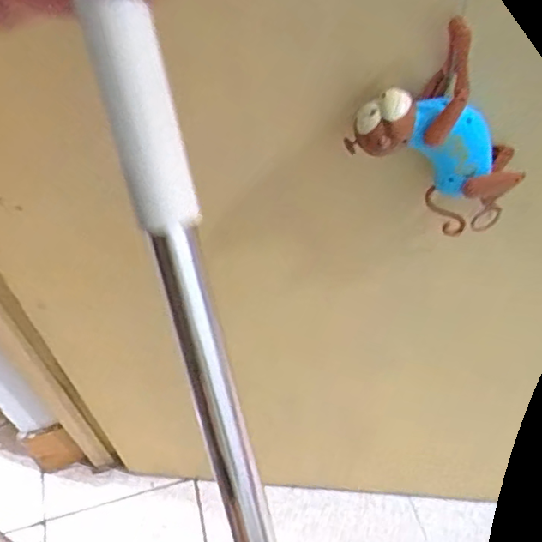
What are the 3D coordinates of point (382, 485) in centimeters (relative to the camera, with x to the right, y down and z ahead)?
(21.3, 41.2, 109.5)

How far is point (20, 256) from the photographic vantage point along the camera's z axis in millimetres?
663

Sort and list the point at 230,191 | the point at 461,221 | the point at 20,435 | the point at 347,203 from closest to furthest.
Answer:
the point at 461,221 < the point at 347,203 < the point at 230,191 < the point at 20,435

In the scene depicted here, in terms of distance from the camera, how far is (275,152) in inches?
22.43

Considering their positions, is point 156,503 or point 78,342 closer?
point 78,342

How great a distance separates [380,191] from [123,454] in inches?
32.73

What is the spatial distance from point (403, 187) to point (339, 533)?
2.698 feet

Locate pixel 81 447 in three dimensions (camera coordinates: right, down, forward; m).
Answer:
(-0.377, 0.350, 1.132)

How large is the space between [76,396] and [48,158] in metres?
0.55

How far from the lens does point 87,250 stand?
0.64m

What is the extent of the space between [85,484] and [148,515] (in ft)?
0.50

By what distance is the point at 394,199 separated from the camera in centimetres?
54.7

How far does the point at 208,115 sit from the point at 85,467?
902 millimetres

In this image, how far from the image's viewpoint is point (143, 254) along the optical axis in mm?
635

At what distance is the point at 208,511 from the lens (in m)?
1.13

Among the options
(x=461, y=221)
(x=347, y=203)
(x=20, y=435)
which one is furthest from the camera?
(x=20, y=435)

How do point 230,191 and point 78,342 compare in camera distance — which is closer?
point 230,191

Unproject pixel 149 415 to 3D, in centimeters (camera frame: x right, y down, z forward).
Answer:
(-21.2, 25.2, 99.6)

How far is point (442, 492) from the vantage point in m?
1.08

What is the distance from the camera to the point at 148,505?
1160mm

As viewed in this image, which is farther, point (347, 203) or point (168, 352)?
point (168, 352)

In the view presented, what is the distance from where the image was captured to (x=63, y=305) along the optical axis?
0.74m

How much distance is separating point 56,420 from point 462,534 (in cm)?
79.6
